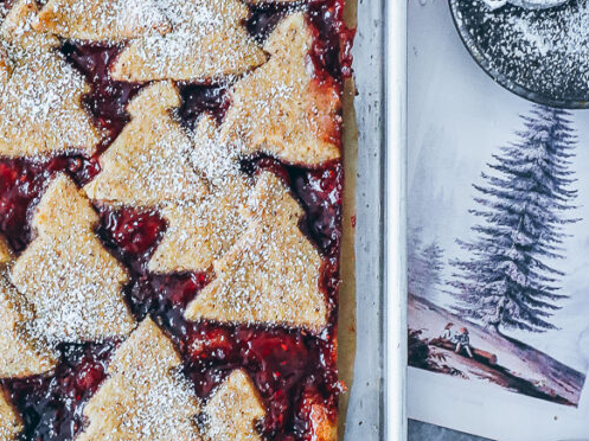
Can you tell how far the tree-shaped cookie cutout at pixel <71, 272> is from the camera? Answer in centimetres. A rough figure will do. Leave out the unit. 50
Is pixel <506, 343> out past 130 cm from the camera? Nope
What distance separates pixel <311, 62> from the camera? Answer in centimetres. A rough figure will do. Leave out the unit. 51
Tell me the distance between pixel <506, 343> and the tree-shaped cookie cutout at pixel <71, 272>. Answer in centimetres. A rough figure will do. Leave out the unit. 21
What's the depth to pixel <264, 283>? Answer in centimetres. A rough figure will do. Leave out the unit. 51
